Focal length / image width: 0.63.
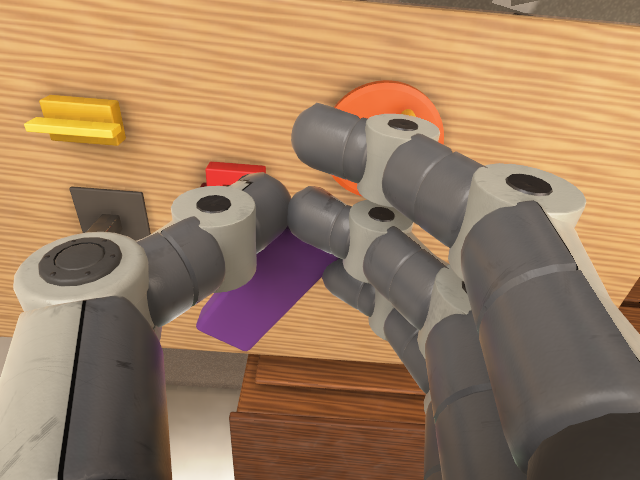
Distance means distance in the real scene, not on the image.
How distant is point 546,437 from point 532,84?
63.7 centimetres

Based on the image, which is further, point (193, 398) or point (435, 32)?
point (193, 398)

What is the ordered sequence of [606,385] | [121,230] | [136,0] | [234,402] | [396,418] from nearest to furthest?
1. [606,385]
2. [136,0]
3. [121,230]
4. [396,418]
5. [234,402]

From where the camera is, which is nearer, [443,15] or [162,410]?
[162,410]

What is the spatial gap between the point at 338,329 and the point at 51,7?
0.706m

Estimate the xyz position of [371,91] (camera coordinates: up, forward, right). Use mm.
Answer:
(204, 566, 71)

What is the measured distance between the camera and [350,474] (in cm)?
95.6

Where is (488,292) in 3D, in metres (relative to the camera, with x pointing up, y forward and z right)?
(-0.009, 0.072, 0.029)

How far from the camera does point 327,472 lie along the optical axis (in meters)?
0.953

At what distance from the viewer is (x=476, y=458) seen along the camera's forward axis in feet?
0.241

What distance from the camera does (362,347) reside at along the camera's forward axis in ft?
2.938

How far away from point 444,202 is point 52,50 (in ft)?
2.175

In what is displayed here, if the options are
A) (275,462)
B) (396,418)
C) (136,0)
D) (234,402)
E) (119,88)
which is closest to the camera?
(136,0)

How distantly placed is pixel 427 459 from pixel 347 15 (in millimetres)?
548

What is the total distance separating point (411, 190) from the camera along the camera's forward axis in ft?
0.344

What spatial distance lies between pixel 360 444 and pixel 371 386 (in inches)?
4.74

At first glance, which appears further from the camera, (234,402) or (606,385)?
(234,402)

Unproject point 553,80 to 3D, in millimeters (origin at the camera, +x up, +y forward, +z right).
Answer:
(221, 572, 324)

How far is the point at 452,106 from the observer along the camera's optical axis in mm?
596

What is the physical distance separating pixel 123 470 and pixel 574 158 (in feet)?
2.396

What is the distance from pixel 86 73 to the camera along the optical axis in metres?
0.582

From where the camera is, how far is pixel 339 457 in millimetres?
914

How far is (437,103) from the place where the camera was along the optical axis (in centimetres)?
59.4
